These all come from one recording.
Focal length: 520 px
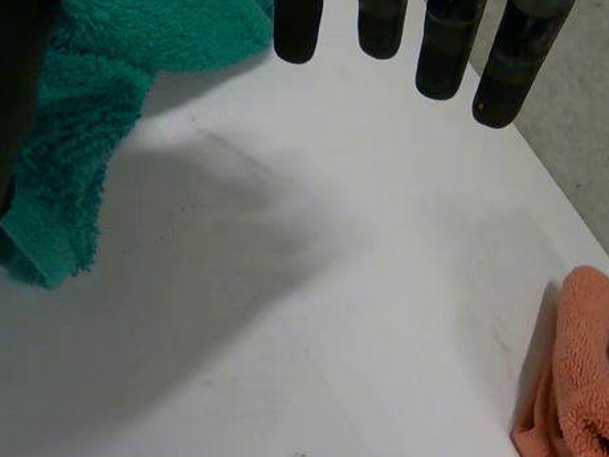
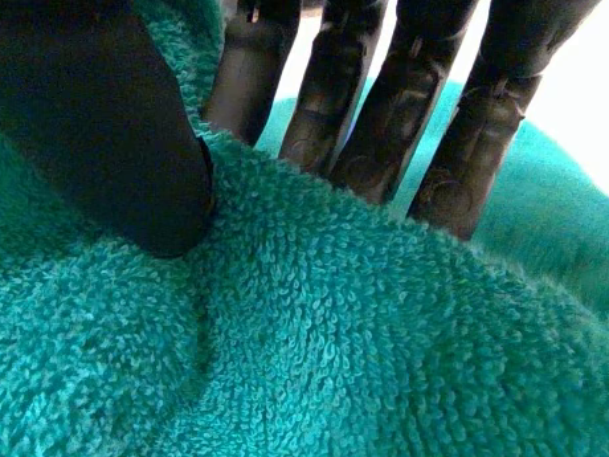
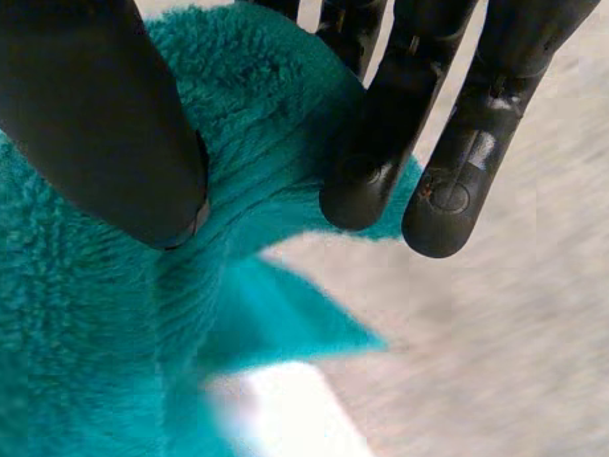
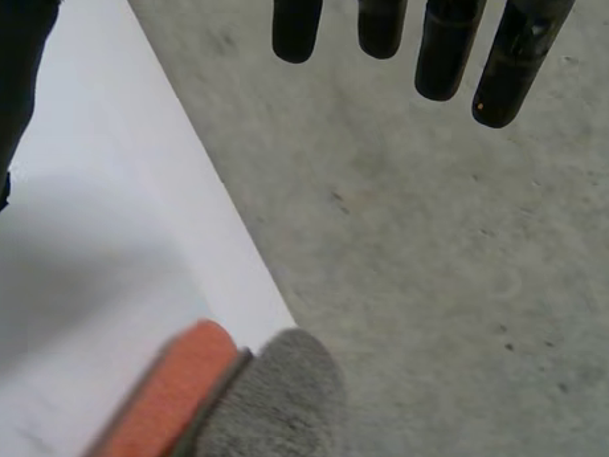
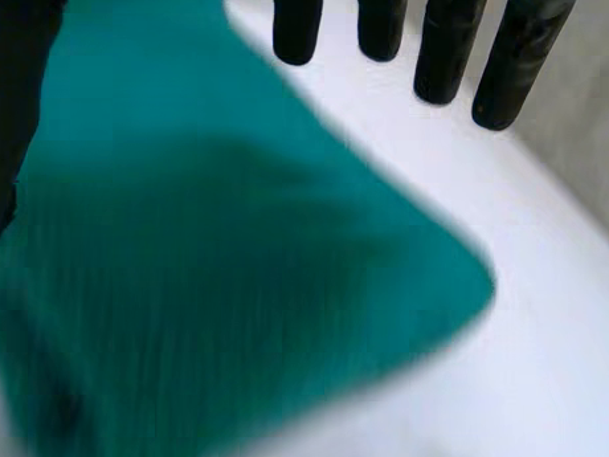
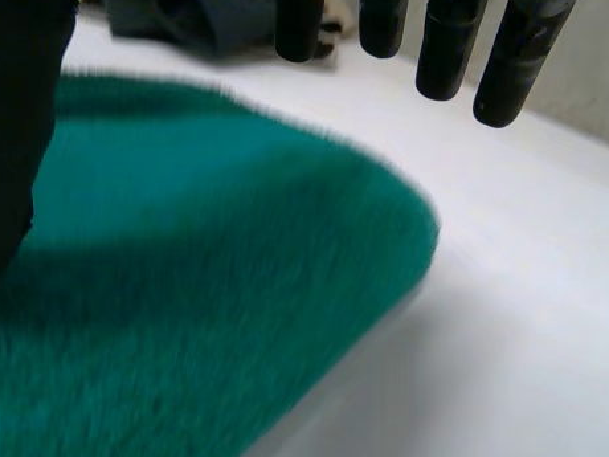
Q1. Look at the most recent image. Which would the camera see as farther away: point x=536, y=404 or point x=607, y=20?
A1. point x=607, y=20

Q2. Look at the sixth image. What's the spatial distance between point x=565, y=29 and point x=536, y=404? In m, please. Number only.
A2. 0.535

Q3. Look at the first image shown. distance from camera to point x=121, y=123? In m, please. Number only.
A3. 0.194

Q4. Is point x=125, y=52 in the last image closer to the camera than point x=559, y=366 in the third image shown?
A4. yes

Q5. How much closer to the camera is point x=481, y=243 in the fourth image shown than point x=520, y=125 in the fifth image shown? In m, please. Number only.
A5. 0.111

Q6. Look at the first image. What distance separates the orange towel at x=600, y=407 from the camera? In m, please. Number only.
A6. 0.256

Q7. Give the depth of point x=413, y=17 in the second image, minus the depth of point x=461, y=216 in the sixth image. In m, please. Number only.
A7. -0.189

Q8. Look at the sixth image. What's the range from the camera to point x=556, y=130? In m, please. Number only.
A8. 0.583

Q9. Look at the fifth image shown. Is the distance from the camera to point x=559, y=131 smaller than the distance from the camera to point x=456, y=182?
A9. no

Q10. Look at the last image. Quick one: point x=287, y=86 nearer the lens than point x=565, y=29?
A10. yes

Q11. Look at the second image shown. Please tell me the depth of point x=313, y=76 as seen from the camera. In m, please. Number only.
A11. 0.138

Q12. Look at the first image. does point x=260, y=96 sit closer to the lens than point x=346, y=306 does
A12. no

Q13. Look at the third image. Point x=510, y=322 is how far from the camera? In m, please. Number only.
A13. 0.560

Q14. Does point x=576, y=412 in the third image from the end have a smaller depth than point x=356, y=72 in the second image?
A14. no

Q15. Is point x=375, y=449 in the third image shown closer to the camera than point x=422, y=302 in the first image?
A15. no

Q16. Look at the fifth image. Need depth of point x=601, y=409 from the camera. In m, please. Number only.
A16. 0.309

